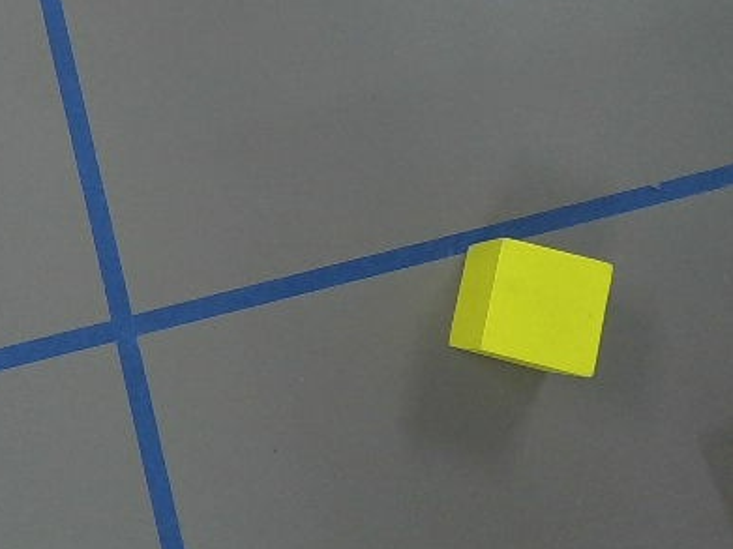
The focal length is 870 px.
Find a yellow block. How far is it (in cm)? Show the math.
Pixel: (533, 300)
Edge pixels: (461, 290), (602, 319)
Size in the image = sqrt((602 - 461)^2 + (319 - 290)^2) = 144 px
True size ≈ 6.1 cm
Distance from the camera = focal length * true size / size in the image = 870 * 6.1 / 144 = 36.9 cm
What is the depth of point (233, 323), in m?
0.410
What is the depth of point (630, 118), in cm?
43.2
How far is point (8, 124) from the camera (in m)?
0.420
